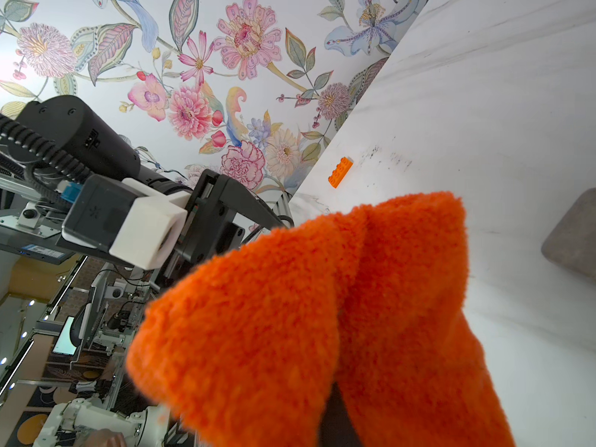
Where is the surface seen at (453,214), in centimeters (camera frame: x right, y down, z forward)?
(4.9, -0.3, 8.0)

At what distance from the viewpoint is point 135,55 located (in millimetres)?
534

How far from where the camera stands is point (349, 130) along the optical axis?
609 millimetres

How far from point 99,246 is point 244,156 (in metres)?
0.640

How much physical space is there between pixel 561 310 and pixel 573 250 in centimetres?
5.5

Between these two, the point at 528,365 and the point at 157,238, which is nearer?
the point at 157,238

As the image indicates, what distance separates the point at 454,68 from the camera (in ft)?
1.346

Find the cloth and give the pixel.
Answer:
(329, 310)

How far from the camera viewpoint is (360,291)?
7.8 centimetres

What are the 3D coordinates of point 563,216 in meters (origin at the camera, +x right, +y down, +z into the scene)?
(0.253, -0.006, 0.245)

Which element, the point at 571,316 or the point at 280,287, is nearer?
the point at 280,287

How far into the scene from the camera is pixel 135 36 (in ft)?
1.694

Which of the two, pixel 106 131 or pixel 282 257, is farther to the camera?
pixel 106 131

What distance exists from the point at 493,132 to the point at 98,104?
78.1 cm

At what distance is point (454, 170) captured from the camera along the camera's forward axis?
35.1 cm

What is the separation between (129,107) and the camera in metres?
0.588

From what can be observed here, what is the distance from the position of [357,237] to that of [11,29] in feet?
2.603

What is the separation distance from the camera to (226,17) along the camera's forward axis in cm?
53.2
